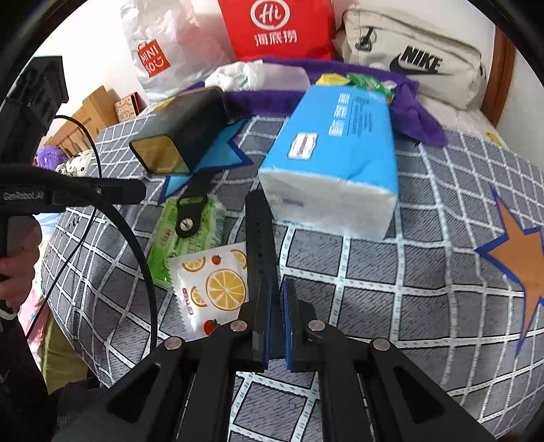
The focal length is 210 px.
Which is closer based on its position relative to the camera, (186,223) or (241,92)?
(186,223)

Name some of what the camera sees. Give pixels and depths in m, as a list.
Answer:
- green wet-wipe pack [163,251]: 0.144 m
- lemon-print sachet [217,288]: 0.130 m
- checked bed [408,272]: 0.127 m
- black watch strap [258,234]: 0.157 m

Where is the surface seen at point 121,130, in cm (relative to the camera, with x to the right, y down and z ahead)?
(-35.6, -23.2, 34.2)

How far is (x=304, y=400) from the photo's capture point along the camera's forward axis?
9.6cm

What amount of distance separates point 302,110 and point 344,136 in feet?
0.188

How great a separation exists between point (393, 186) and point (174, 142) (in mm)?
200

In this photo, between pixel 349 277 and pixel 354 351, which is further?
pixel 349 277

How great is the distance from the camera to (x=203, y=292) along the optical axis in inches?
5.02

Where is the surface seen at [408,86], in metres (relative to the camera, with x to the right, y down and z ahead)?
(0.218, -0.239, 0.232)

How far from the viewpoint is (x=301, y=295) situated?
137mm

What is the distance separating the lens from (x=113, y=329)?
133 mm

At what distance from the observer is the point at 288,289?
10.8 cm

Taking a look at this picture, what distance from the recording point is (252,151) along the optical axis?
220 millimetres

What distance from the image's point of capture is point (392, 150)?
118 millimetres

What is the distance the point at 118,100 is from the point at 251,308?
3.614 ft

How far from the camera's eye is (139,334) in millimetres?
133

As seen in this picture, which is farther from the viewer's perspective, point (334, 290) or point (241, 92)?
point (241, 92)

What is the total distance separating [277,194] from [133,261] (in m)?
0.155
